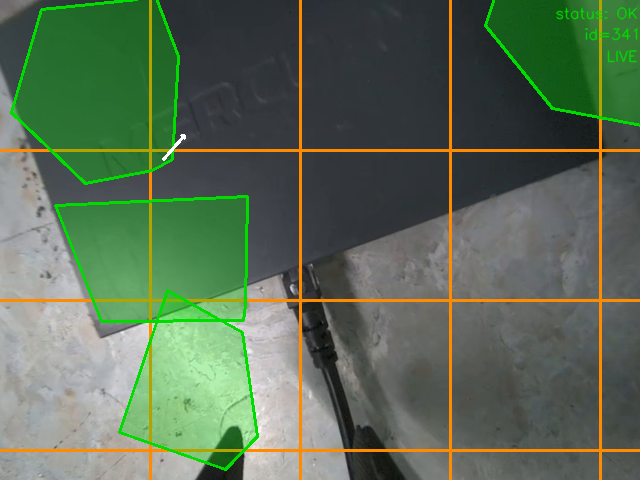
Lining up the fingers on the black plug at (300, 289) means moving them 0.2 cm right and 3.8 cm up.
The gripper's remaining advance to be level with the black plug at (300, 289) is 2.2 cm.
